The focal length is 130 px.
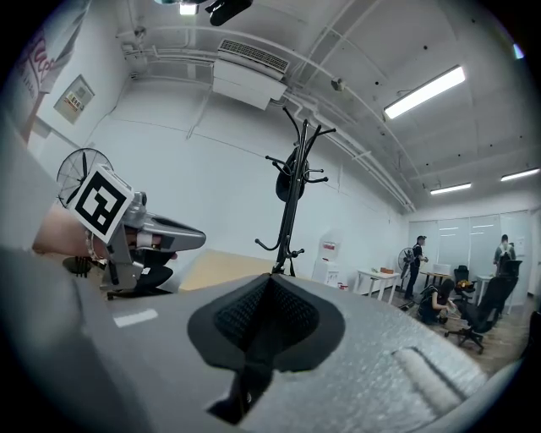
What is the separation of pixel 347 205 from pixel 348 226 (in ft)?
1.318

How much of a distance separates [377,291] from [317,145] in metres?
3.936

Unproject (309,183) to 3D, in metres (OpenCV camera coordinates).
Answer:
(0.633, -0.441, 1.956)

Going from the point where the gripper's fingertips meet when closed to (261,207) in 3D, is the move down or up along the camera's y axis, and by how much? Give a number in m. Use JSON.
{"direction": "up", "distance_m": 0.106}

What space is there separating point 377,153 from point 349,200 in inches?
52.32

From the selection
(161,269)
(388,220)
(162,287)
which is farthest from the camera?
(388,220)

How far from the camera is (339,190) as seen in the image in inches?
85.55

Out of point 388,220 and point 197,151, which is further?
point 388,220

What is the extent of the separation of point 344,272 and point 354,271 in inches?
12.94

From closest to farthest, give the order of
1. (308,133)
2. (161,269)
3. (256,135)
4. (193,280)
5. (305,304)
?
(305,304)
(193,280)
(161,269)
(256,135)
(308,133)

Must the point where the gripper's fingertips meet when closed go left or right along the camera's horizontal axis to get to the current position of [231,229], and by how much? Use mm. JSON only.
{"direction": "left", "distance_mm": 461}

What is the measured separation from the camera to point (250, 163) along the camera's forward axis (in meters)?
1.652

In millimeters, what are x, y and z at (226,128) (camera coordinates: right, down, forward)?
(-621, -1184, 1571)

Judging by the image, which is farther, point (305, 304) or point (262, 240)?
point (262, 240)

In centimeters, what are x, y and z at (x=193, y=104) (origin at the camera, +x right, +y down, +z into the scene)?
(-114.2, -161.2, 140.9)

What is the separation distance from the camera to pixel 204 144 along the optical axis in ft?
4.792

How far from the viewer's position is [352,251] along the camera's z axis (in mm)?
2167

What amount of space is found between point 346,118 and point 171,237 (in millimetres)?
2616

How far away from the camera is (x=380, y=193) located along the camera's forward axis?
2.741 meters

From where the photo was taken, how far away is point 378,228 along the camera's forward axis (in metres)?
2.562

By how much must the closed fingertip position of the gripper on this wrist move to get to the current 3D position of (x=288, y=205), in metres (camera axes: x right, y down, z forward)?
(0.084, -0.080, 0.416)

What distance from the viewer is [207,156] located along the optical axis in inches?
57.68

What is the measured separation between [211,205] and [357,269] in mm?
2754

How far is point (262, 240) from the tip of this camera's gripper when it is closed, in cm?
154.2

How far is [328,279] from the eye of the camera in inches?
62.05

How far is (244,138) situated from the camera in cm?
164.9

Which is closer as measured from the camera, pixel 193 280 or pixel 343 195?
pixel 193 280
